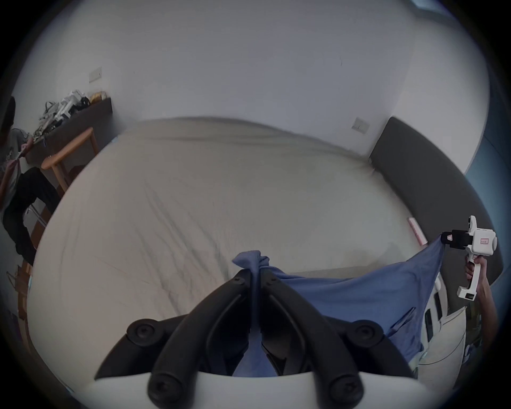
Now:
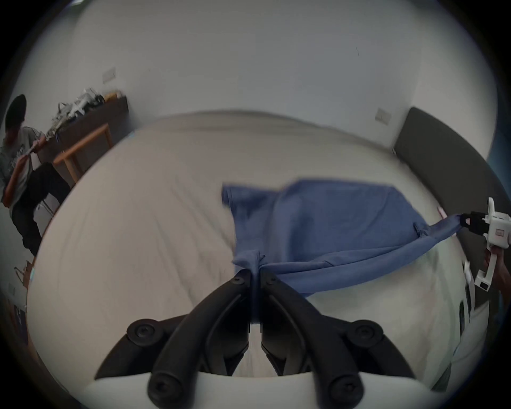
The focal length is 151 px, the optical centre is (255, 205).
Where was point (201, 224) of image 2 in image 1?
[176, 238]
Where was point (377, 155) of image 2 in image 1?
[349, 166]
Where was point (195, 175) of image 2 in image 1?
[172, 193]
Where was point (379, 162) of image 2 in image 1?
[349, 173]
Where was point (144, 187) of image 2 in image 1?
[129, 202]
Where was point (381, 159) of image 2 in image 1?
[352, 169]
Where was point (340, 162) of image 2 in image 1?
[306, 176]
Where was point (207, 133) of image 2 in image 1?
[185, 145]
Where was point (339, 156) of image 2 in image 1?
[307, 169]
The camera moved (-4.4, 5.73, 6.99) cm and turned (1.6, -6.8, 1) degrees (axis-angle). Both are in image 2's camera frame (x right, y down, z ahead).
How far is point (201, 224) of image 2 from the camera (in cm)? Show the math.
Same point in image 1: (176, 238)
Lens distortion: too large to triangulate
Depth ≈ 27.7 cm
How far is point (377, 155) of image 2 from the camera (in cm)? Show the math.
Same point in image 1: (349, 166)
Lens distortion: too large to triangulate
Depth ≈ 67.0 cm
